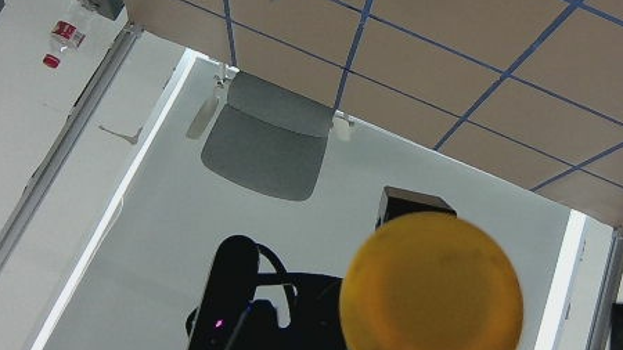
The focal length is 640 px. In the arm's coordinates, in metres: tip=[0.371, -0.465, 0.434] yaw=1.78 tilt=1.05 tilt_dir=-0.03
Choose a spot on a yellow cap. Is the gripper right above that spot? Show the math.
Yellow cap: at (432, 298)
Going straight down, the gripper lands: above the image
Offset right in the image ≈ -0.004 m
Offset up in the image ≈ 0.004 m
Image right, in the arm's axes = (cos(yaw), sin(yaw)) = (cos(1.78), sin(1.78)) = (-0.208, 0.978)
Image up, in the arm's axes = (-sin(yaw), cos(yaw)) = (-0.978, -0.208)
Move = offset right · image right + offset up · image up = -0.004 · (-0.208, 0.978) + 0.004 · (-0.978, -0.208) = (-0.003, -0.005) m
Target = tip + move = (0.371, -0.465) + (-0.003, -0.005) = (0.368, -0.470) m
Length of the move = √((-0.003)² + (-0.005)²) = 0.006 m
Lined up (within 0.02 m)? 0.006 < 0.02, so yes
